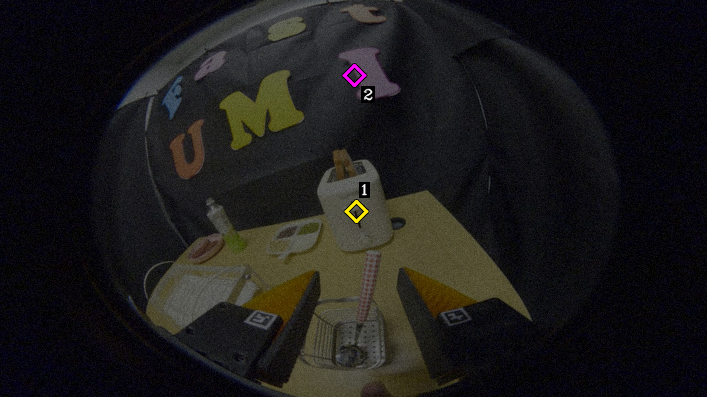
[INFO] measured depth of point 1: 31 cm
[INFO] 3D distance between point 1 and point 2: 56 cm
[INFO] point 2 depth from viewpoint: 47 cm
